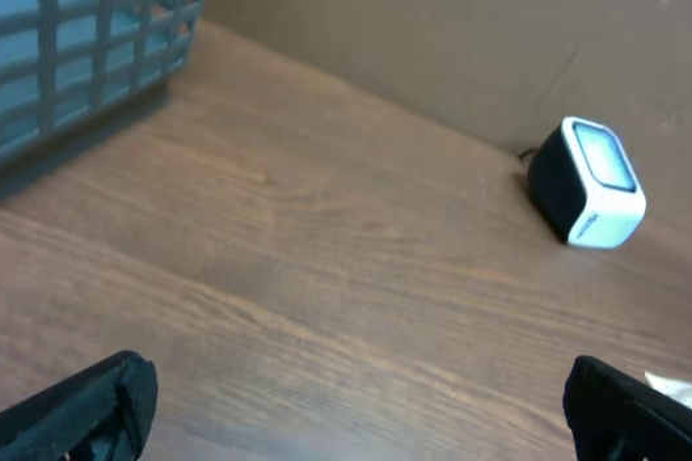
> How long is a straight line from the fingertips to the white box scanner near column 587, row 184, in cm? Roughly is fine.
40cm
> Is the grey basket near column 51, row 55 within a radius of 40cm around the gripper fingertips? Answer yes or no.
Yes
